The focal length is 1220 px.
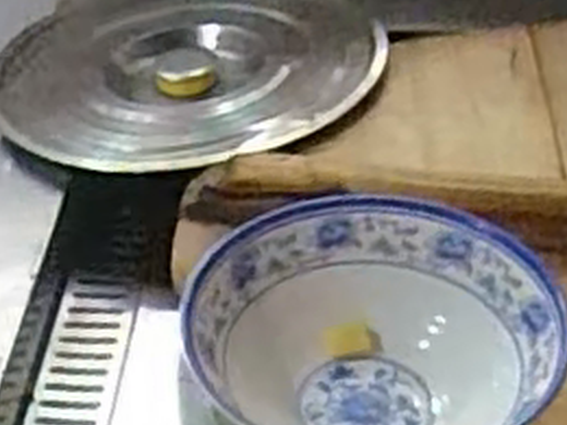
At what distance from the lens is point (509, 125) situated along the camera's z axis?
889mm

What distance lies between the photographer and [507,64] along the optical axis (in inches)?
36.65

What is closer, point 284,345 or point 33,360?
point 284,345

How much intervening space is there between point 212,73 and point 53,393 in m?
0.32

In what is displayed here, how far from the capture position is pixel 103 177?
34.30 inches

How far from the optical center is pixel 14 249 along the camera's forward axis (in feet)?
2.65

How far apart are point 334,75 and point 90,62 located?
0.716 ft

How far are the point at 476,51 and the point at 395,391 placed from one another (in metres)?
0.35

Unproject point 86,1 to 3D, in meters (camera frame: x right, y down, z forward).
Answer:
(-0.180, -0.193, 1.108)

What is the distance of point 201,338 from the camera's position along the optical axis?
2.082 feet

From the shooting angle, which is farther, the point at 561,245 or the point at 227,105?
the point at 227,105

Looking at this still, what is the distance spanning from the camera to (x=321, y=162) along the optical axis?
80.2 centimetres

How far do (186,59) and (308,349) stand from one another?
38.3 centimetres

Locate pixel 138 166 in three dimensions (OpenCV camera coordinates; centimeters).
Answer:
(-10.3, -3.3, 86.1)

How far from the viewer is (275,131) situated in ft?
2.87

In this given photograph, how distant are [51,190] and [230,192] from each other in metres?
0.15

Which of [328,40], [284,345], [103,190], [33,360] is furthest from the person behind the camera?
[328,40]

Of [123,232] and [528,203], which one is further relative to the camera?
[123,232]

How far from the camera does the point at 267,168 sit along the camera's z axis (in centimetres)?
79.0

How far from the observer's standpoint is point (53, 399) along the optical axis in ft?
2.53

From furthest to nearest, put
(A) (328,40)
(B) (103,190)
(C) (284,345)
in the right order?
(A) (328,40), (B) (103,190), (C) (284,345)

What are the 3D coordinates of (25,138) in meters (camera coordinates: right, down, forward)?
(-0.194, -0.056, 0.910)

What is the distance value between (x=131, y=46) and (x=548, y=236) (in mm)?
430
